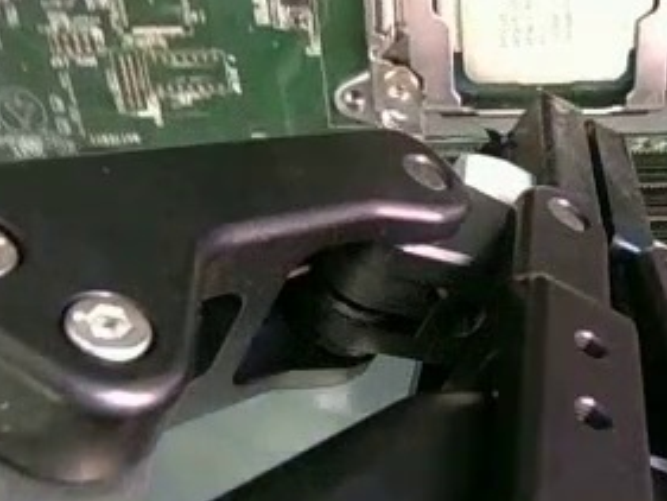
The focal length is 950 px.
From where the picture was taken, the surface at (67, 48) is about 0.241 meters away.
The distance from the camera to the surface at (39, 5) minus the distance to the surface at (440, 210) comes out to 0.129 meters.
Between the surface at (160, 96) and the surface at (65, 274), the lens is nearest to the surface at (65, 274).
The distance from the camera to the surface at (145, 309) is 0.077 meters.
